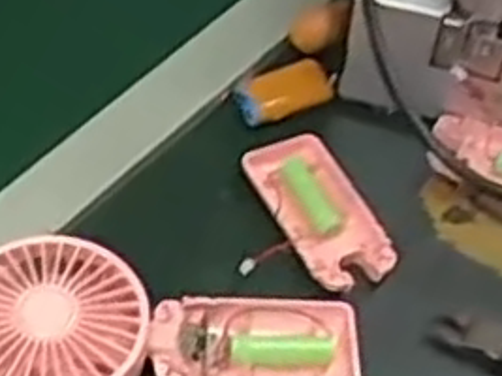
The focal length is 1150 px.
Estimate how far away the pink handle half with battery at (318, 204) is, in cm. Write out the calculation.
Endpoints: (279, 141), (374, 283)
Actual span ≈ 9.0 cm
Span in pixels = √((374 − 279)² + (283 − 141)²) = 171 px
Depth = focal length × actual span ÷ span in pixels = 1150 × 9.0 ÷ 171 = 60.5 cm
